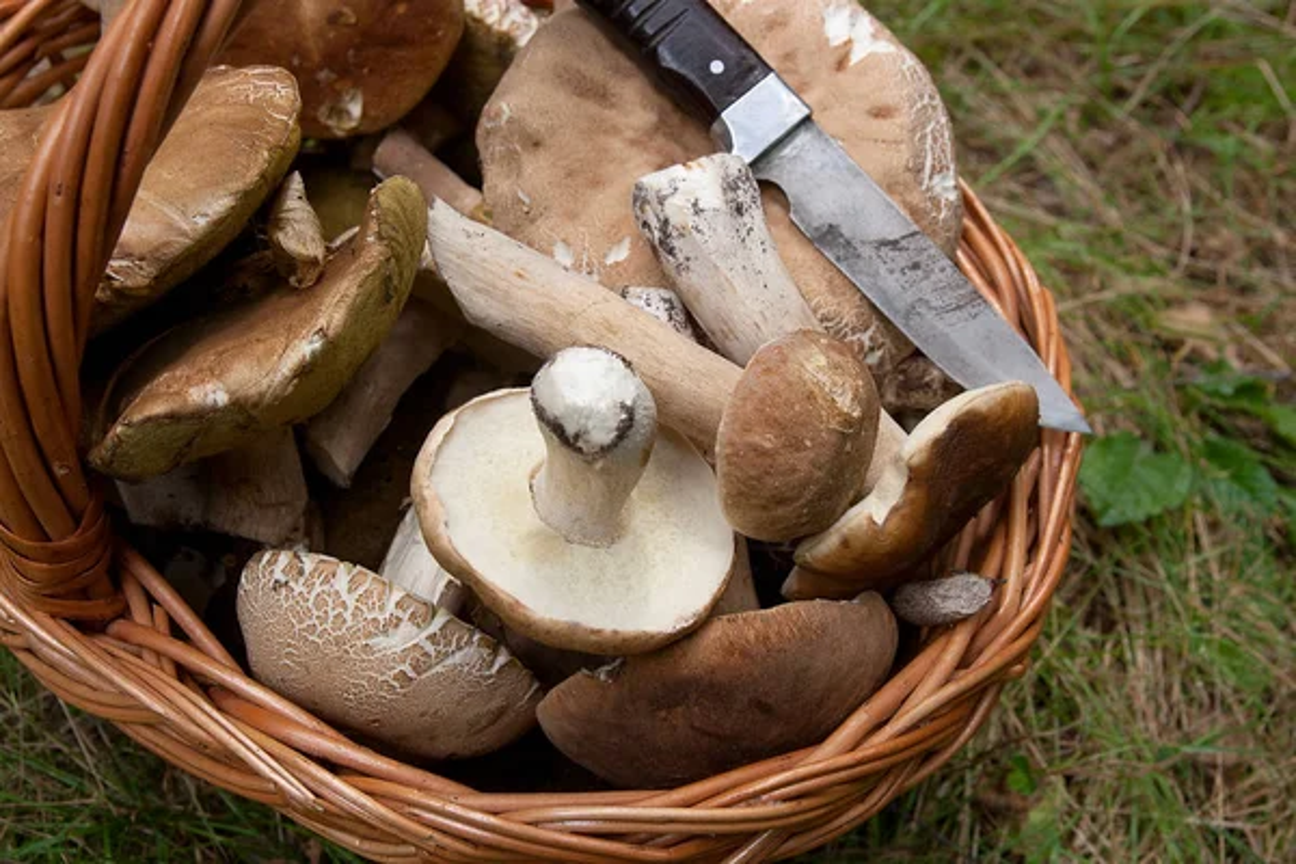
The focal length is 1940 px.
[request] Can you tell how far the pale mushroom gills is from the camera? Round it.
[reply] 0.47 meters
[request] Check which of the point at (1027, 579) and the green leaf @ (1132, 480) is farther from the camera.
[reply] The green leaf @ (1132, 480)
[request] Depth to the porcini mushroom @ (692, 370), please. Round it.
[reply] 0.50 meters
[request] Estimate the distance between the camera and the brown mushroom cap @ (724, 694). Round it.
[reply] 0.47 meters
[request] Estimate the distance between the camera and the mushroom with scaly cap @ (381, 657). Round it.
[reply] 0.47 meters
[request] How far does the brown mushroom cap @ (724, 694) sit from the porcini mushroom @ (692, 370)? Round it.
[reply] 0.08 meters
